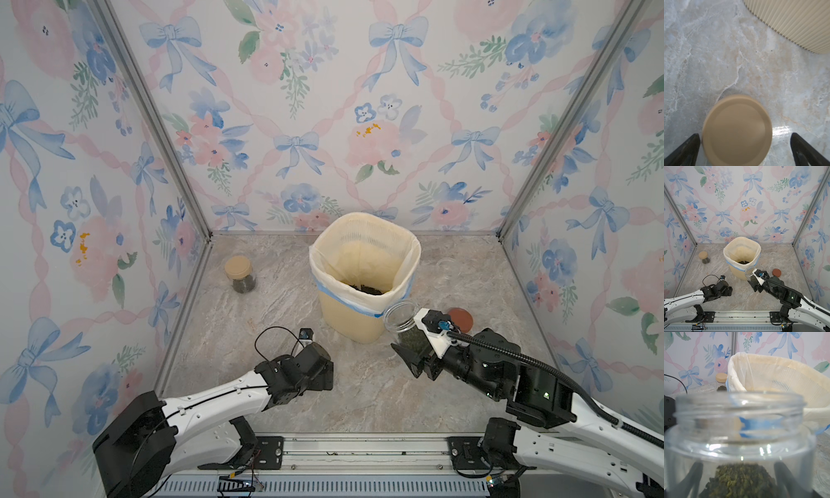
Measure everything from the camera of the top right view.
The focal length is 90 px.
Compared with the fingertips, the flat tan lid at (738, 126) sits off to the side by 0.3 inches to the left.
